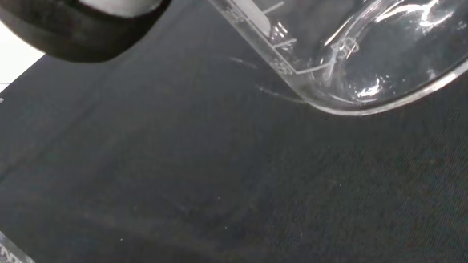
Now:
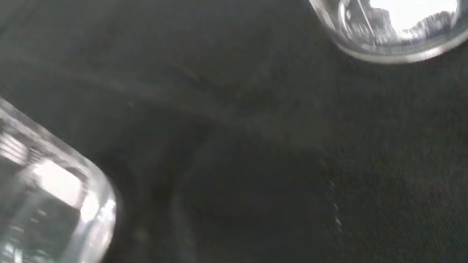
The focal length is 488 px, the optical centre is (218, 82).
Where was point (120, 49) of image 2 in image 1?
[118, 185]
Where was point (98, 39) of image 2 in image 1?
[98, 176]
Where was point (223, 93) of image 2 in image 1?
[212, 225]
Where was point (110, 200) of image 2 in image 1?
out of view
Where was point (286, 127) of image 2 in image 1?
[271, 258]
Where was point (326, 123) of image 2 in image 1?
[309, 253]
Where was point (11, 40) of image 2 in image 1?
[16, 180]
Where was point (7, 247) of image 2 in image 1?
out of view
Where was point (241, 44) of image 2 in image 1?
[231, 177]
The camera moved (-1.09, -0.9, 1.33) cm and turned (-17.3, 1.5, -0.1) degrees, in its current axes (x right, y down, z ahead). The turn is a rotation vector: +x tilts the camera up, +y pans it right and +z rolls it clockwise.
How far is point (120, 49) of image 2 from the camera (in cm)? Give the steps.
In image 1: (118, 185)
Lens distortion: small
Without the rotation = (118, 185) rotated by (17.3, -1.5, 0.1) degrees = (106, 36)
Disparity in x = 106 - 120 = -14 px
Pixels from centre = 106 - 218 = -112 px
Depth = (focal length * move right - pixels from centre * move ahead) / disparity = (488 * (-1.09) - (-112) * 1.33) / (-14) = (-531.92 - (-148.96)) / (-14) = -382.96 / (-14) = 27.4 cm
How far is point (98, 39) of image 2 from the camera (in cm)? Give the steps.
In image 1: (98, 176)
Lens distortion: small
Without the rotation = (98, 176) rotated by (17.3, -1.5, 0.1) degrees = (86, 27)
Disparity in x = 86 - 98 = -12 px
Pixels from centre = 86 - 218 = -132 px
Depth = (focal length * move right - pixels from centre * move ahead) / disparity = (488 * (-1.09) - (-132) * 1.33) / (-12) = (-531.92 - (-175.56)) / (-12) = -356.36 / (-12) = 29.7 cm
